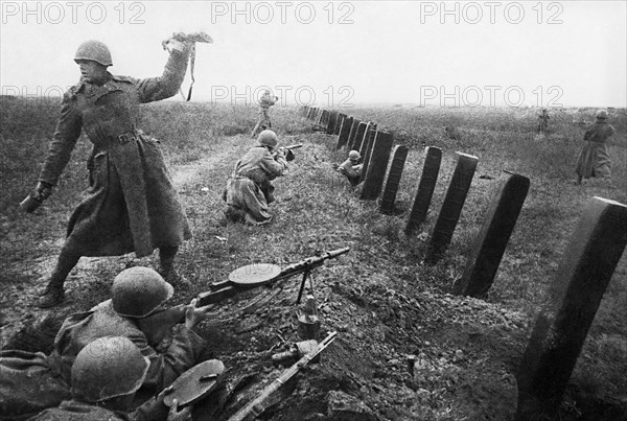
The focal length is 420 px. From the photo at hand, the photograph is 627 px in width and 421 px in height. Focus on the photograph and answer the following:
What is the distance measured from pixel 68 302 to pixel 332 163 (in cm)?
822

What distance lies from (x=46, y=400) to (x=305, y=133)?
679 inches

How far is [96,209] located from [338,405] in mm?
3037

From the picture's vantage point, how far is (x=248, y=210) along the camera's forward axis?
22.7 ft

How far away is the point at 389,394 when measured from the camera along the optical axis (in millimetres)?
3025

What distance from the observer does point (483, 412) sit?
9.82 ft

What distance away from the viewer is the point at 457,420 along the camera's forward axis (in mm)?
2895

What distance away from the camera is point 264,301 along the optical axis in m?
3.85

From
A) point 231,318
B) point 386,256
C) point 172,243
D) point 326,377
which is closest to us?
point 326,377

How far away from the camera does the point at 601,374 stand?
355 cm

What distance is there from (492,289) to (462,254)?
97 cm

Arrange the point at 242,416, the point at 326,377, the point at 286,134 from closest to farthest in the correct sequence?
the point at 242,416, the point at 326,377, the point at 286,134

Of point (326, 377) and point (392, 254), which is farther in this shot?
point (392, 254)

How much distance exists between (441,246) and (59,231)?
5.98 meters

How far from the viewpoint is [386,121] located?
22000 mm

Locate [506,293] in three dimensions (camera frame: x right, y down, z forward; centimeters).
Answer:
(221, 94, 475)

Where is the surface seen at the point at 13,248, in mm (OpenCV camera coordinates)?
(-4389, 550, 6070)

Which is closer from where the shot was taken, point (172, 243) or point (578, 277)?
point (578, 277)

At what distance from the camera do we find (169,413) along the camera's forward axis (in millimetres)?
2396

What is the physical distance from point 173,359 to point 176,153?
12156 mm

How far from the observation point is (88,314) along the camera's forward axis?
9.60 feet

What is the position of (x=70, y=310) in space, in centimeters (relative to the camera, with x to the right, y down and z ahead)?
(-247, 102, 422)

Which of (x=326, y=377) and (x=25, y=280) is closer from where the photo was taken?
(x=326, y=377)
